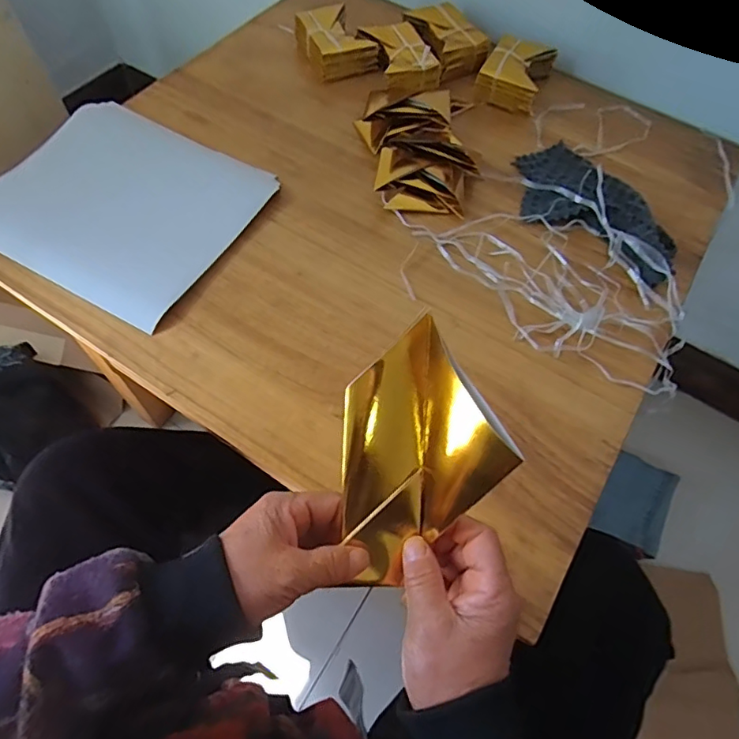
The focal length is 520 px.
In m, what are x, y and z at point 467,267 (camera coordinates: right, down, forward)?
(0.101, -0.105, 0.535)

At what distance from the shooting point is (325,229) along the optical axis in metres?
0.56

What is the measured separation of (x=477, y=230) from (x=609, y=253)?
0.14m

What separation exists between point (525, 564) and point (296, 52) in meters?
0.69

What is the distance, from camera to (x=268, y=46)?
0.70 metres

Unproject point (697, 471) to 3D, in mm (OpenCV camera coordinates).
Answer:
(626, 195, 997)

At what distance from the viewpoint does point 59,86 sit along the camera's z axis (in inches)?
44.49

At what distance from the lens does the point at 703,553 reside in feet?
2.94

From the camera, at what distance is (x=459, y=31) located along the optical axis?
680 mm

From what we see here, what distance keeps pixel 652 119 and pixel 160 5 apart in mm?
1062

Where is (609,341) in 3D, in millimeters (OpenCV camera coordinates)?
(228, -27, 494)

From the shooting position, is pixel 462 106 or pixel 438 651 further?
pixel 462 106

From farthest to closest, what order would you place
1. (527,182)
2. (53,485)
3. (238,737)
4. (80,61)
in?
(80,61), (527,182), (53,485), (238,737)

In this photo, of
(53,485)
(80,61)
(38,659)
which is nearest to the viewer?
(38,659)

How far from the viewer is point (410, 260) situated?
1.754 feet

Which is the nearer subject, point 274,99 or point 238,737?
point 238,737

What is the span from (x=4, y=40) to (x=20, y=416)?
25.40 inches

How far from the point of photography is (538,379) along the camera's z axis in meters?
0.47

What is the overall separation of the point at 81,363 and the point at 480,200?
0.71m

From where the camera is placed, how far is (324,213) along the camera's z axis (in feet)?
1.86

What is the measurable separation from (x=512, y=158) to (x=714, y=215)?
23.5 centimetres

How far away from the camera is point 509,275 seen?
52.6cm

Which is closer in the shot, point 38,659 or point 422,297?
point 38,659
